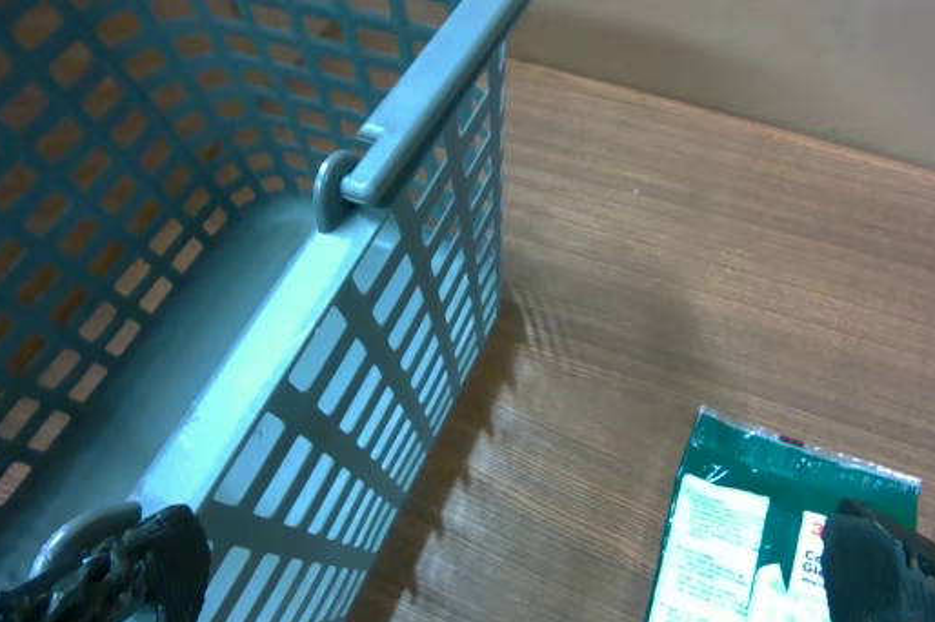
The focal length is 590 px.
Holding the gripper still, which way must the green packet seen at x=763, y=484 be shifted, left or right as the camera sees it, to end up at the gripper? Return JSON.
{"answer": "left"}
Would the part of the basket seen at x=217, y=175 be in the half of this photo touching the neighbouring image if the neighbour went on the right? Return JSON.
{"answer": "no"}
